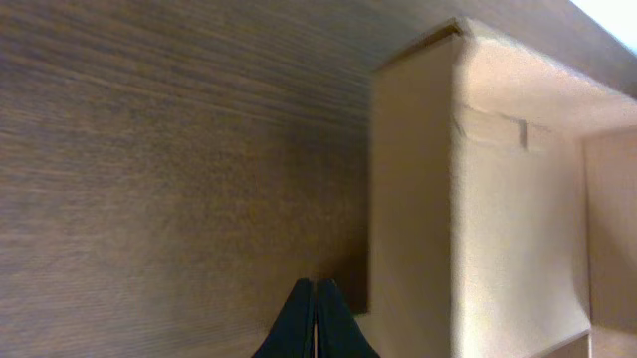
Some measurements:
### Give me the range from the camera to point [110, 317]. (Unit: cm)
I'd estimate 16.1 centimetres.

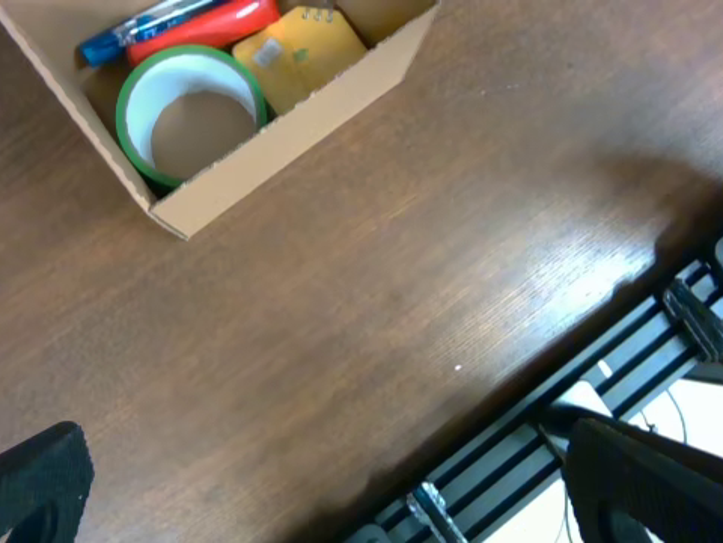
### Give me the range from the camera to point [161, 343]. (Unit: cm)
I'd estimate 32.6 centimetres.

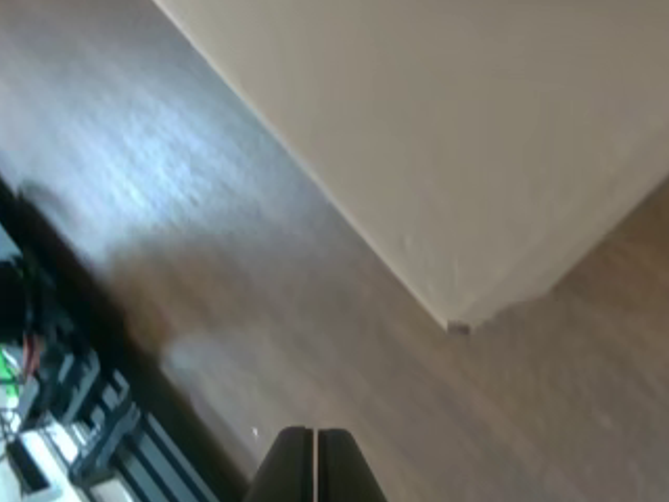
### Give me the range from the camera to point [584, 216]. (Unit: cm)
I'd estimate 22.7 centimetres.

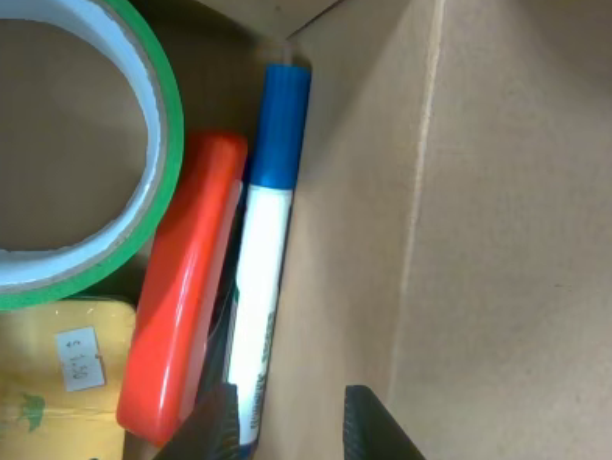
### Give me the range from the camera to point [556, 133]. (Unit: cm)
I'd estimate 11.5 centimetres.

